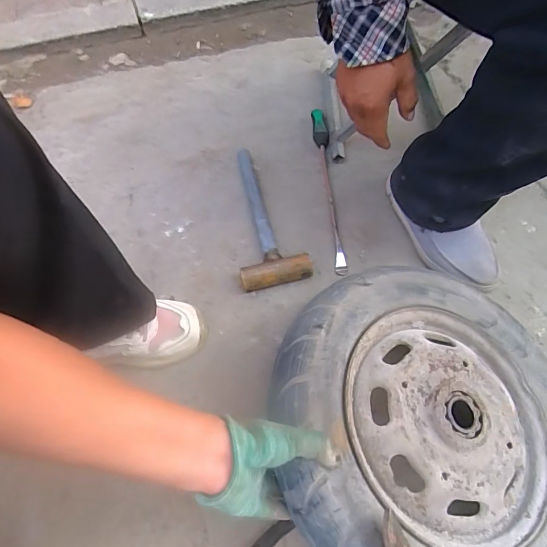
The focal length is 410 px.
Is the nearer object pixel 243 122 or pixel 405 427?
pixel 405 427

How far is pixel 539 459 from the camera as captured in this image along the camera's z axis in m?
0.476

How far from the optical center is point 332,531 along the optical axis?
1.195 ft

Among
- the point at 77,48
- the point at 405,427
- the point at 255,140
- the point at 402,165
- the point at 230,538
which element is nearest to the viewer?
the point at 405,427

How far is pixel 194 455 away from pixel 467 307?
1.299ft

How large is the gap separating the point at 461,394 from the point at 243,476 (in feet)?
0.884

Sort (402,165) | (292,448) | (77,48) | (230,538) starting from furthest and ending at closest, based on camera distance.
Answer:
1. (77,48)
2. (402,165)
3. (230,538)
4. (292,448)

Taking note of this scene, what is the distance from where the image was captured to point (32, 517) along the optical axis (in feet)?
1.763

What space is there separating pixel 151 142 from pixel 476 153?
62.0cm

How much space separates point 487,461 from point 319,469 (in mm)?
196

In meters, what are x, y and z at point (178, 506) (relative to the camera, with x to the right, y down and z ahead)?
(-0.125, 0.307, 0.533)

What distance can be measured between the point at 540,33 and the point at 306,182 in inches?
17.39

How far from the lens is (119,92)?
2.990 ft

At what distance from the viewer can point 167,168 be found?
81.1 cm

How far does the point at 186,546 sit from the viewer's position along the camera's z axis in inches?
20.24

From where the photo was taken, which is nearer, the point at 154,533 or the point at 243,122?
the point at 154,533

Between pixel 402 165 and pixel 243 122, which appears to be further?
pixel 243 122

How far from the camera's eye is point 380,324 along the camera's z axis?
501 mm

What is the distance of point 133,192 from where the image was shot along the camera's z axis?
784 mm

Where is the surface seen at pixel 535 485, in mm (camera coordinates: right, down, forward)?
(298, 241, 458)

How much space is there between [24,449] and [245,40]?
1010 millimetres

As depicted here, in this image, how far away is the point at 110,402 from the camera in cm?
30.8

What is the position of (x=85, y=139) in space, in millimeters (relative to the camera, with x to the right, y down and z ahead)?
(-391, -279, 844)
